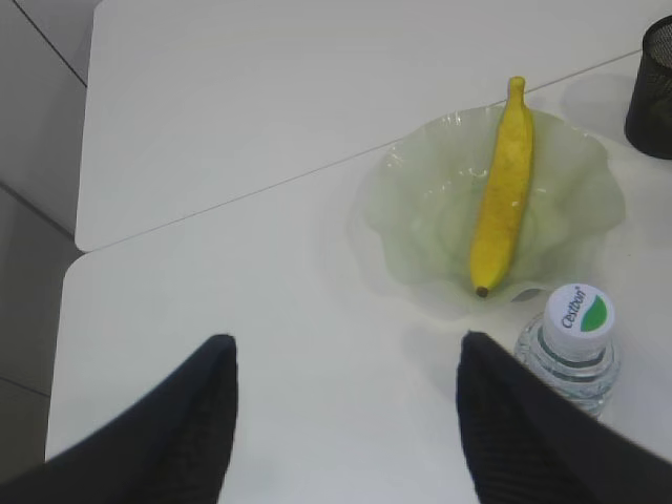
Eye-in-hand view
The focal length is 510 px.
| the banana at pixel (502, 190) camera depth | 479 mm |
| the pale green plate at pixel (410, 198) camera distance | 518 mm |
| the surface at (276, 110) depth from viewpoint | 680 mm |
| farther target (the surface at (261, 351), the surface at (219, 156)) | the surface at (219, 156) |
| the surface at (280, 65) depth (from camera) | 730 mm |
| the surface at (403, 50) depth estimate | 679 mm |
| camera depth of the surface at (64, 467) | 69 mm |
| the surface at (473, 141) depth | 524 mm |
